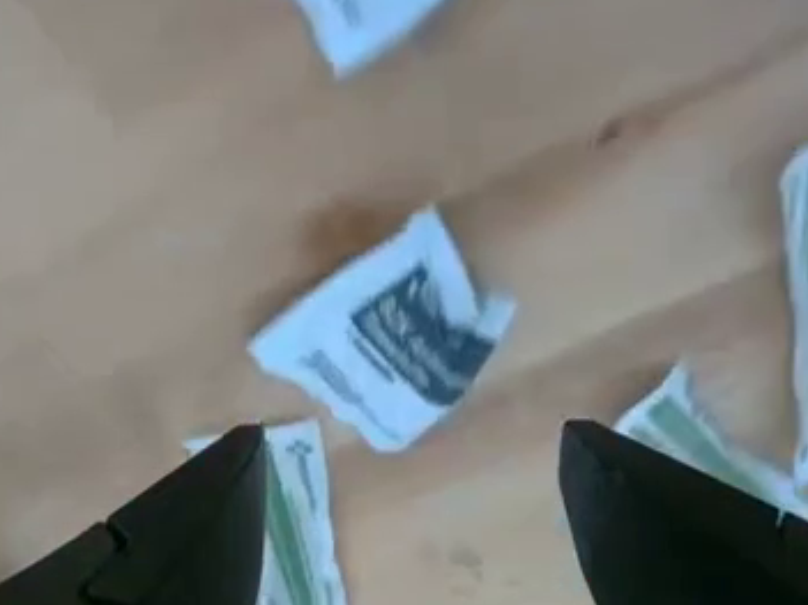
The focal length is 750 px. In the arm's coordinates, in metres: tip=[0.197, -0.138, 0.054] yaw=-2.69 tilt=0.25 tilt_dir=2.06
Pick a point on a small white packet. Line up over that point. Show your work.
Small white packet: pixel (383, 334)
Where the gripper would land: (388, 273)
Gap right in the image ≈ -0.001 m
Gap up in the image ≈ -0.014 m
Image right, in the arm's axes = (cos(yaw), sin(yaw)) = (cos(-2.69), sin(-2.69)) = (-0.900, -0.436)
Image up, in the arm's axes = (-sin(yaw), cos(yaw)) = (0.436, -0.900)
Move = gap right * image right + gap up * image up = -0.001 * (-0.900, -0.436) + (-0.014) * (0.436, -0.900) = (-0.005, 0.013) m
New position = tip + move = (0.197, -0.138) + (-0.005, 0.013) = (0.192, -0.125) m
Length of the move = sqrt((-0.005)^2 + 0.013^2) = 0.014 m
Lined up before moving (within 0.02 m)? 0.014 < 0.02, so yes
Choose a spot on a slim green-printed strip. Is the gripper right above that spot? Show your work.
Slim green-printed strip: pixel (295, 546)
Where the gripper would land: (388, 273)
Gap right in the image ≈ -0.024 m
Gap up in the image ≈ -0.090 m
Image right, in the arm's axes = (cos(yaw), sin(yaw)) = (cos(-2.69), sin(-2.69)) = (-0.900, -0.436)
Image up, in the arm's axes = (-sin(yaw), cos(yaw)) = (0.436, -0.900)
Move = gap right * image right + gap up * image up = -0.024 * (-0.900, -0.436) + (-0.090) * (0.436, -0.900) = (-0.018, 0.091) m
New position = tip + move = (0.197, -0.138) + (-0.018, 0.091) = (0.179, -0.047) m
Length of the move = sqrt((-0.018)^2 + 0.091^2) = 0.093 m
Lined up (within 0.02 m)? 0.093 >= 0.02, so no
